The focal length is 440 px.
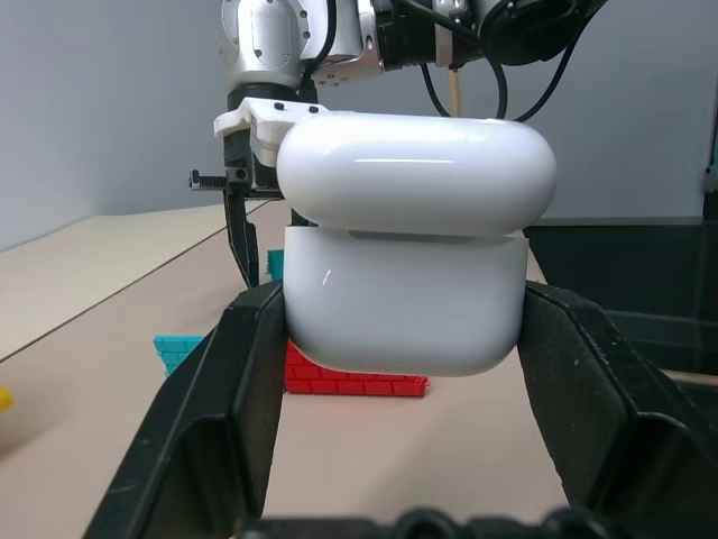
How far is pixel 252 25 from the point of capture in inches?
10.54

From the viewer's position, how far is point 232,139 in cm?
28.1

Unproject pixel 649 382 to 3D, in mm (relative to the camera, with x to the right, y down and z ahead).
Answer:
(40, 16, 61)

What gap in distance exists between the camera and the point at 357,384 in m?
0.21

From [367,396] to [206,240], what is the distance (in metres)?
0.42

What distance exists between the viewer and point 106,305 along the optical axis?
399 mm

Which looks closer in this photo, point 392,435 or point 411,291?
point 411,291

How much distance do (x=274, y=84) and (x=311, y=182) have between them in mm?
234

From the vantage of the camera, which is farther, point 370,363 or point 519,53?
point 519,53

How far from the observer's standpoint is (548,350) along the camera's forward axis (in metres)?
0.08

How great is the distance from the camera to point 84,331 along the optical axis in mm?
347

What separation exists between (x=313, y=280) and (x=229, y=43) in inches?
9.70

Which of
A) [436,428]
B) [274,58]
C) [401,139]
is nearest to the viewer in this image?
[401,139]

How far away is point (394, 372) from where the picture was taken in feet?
0.29

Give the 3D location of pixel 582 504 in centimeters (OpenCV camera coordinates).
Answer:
(3.4, 3.6, 6.7)

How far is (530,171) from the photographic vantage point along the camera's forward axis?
0.07 meters

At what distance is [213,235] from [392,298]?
555mm

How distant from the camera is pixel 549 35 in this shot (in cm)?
29.2

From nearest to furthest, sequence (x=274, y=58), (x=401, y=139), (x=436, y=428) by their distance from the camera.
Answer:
(x=401, y=139)
(x=436, y=428)
(x=274, y=58)

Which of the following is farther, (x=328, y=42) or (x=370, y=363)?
(x=328, y=42)

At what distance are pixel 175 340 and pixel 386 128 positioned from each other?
0.645 ft

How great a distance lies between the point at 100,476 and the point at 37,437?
0.210 ft

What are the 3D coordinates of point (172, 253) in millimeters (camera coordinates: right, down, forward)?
(-228, -22, 535)
